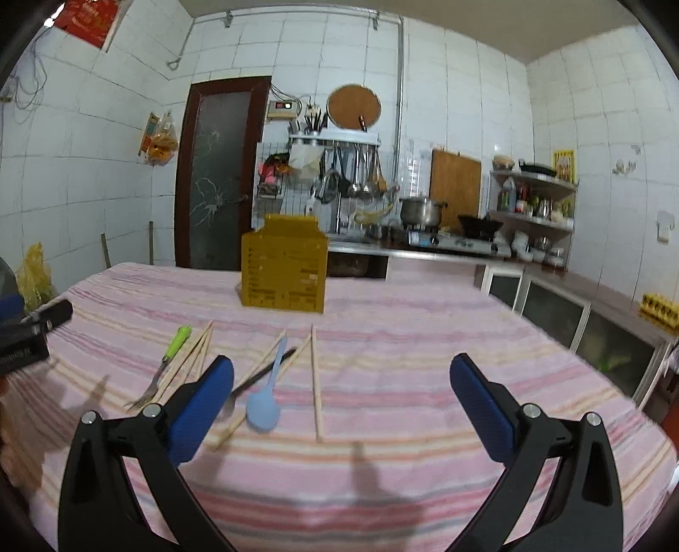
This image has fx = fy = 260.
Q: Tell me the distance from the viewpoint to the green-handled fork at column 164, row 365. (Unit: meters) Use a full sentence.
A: Looking through the camera, the green-handled fork at column 164, row 365 is about 0.248 m away.
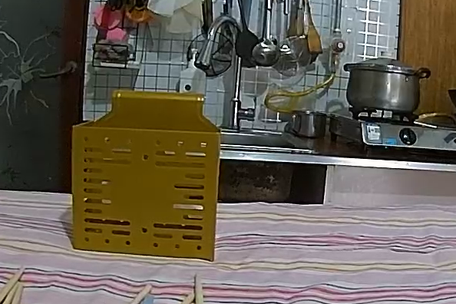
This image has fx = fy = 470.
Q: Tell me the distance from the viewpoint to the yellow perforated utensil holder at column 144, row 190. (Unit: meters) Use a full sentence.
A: Looking through the camera, the yellow perforated utensil holder at column 144, row 190 is about 0.464 m away.
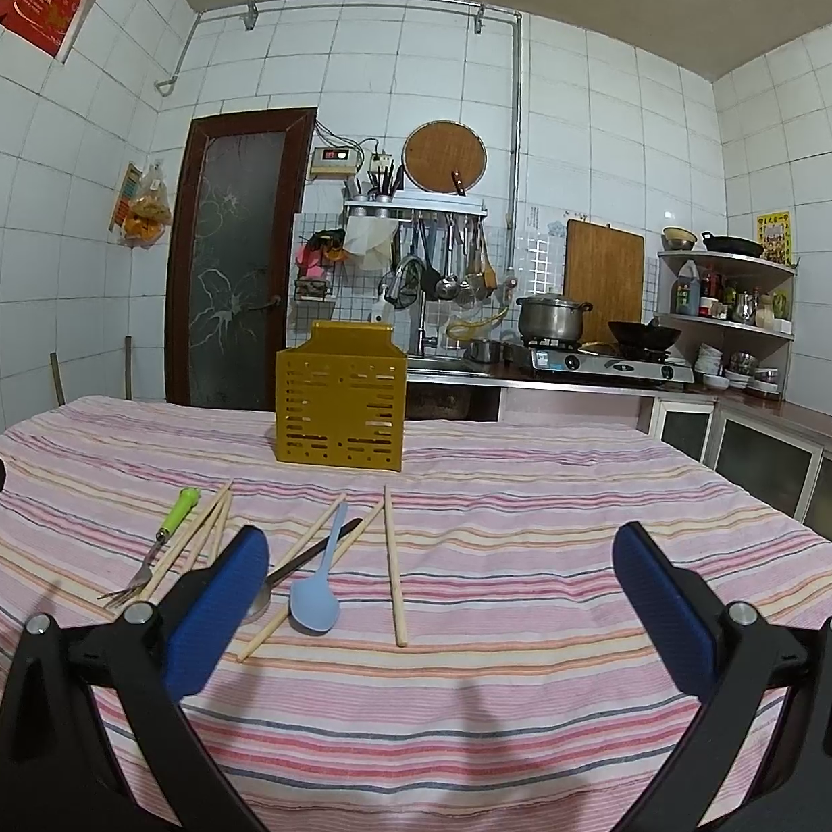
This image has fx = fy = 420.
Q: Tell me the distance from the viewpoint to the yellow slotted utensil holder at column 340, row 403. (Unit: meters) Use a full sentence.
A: Looking through the camera, the yellow slotted utensil holder at column 340, row 403 is about 0.459 m away.
